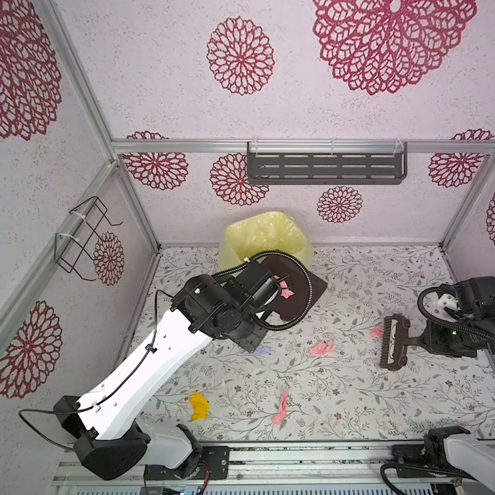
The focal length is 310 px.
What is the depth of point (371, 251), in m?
1.23
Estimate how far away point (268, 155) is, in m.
0.96
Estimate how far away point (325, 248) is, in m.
1.23
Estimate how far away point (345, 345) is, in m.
0.96
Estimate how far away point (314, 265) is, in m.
1.18
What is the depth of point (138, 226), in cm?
115.7
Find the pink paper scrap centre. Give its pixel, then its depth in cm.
(324, 347), 94.6 cm
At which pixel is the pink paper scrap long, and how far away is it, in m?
(278, 419), 0.814 m
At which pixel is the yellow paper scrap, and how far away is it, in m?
(201, 406), 0.834 m
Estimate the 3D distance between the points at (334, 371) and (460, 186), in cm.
78.0
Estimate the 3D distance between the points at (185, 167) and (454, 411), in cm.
109.1
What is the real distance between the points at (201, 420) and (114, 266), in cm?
56.3
